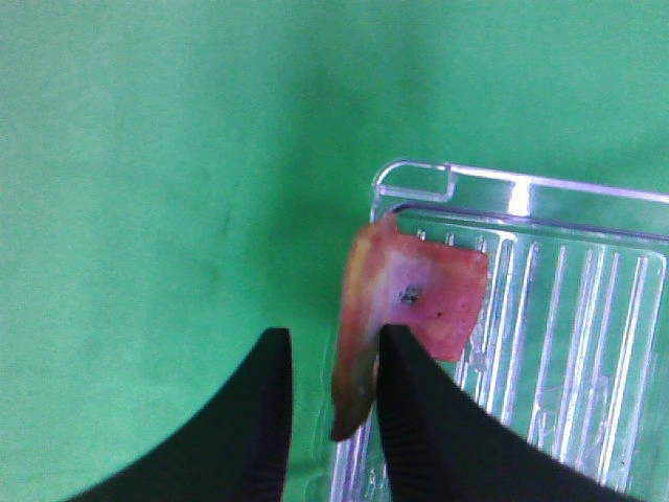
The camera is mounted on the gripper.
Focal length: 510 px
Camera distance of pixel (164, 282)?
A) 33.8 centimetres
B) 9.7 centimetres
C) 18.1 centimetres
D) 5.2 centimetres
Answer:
C) 18.1 centimetres
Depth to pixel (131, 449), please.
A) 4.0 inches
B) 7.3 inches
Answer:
B) 7.3 inches
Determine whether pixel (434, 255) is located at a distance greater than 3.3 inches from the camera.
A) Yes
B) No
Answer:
A) Yes
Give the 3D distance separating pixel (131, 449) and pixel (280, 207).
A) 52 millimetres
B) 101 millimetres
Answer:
B) 101 millimetres
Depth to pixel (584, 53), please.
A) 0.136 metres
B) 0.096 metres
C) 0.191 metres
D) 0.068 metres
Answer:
C) 0.191 metres
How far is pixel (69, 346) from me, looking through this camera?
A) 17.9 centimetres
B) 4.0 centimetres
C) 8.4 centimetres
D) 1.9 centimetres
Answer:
A) 17.9 centimetres
